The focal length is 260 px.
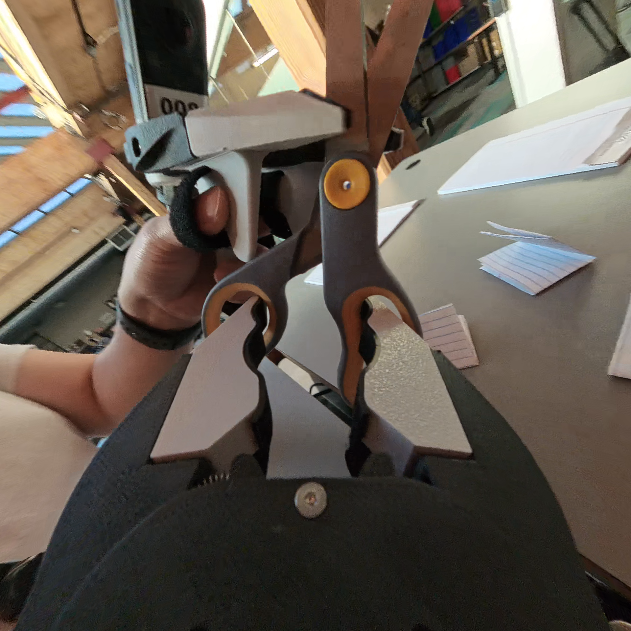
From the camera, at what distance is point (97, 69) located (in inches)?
138.84

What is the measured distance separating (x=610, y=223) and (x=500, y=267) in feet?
0.250

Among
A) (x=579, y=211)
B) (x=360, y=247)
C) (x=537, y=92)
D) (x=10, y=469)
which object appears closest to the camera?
(x=360, y=247)

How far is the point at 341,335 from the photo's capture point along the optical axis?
0.119m

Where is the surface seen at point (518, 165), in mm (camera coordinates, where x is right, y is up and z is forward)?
(248, 183, 323)

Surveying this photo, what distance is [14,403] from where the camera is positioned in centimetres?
21.8

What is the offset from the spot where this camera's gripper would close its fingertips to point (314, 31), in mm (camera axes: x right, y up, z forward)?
(-1, 711, 521)

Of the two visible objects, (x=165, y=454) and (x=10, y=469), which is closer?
(x=165, y=454)

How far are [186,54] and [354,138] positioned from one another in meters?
0.146

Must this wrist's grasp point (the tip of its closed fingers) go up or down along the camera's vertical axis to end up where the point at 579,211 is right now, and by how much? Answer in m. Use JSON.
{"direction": "up", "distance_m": 0.077}

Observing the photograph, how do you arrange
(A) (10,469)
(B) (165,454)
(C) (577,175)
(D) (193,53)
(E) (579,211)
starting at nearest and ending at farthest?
1. (B) (165,454)
2. (D) (193,53)
3. (A) (10,469)
4. (E) (579,211)
5. (C) (577,175)

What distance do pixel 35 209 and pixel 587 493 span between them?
587.0 cm

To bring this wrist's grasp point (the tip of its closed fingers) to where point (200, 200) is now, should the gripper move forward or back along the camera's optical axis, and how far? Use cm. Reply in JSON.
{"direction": "back", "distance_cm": 2.5}

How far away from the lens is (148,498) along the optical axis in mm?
54

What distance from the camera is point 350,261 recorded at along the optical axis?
0.345 ft

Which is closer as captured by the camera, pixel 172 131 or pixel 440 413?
pixel 440 413

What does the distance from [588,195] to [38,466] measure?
0.517m

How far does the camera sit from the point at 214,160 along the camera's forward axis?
115 millimetres

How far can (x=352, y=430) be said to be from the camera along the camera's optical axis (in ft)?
0.701

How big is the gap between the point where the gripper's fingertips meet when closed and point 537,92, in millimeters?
2161

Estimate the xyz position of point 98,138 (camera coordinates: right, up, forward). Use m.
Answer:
(-3.312, 2.697, 4.034)

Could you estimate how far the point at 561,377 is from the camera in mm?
154

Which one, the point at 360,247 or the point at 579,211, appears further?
the point at 579,211

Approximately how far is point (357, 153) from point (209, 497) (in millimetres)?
106

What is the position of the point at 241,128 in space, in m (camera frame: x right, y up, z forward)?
(-0.026, 0.065, 0.092)

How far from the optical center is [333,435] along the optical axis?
0.222m

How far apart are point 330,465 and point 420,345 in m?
0.154
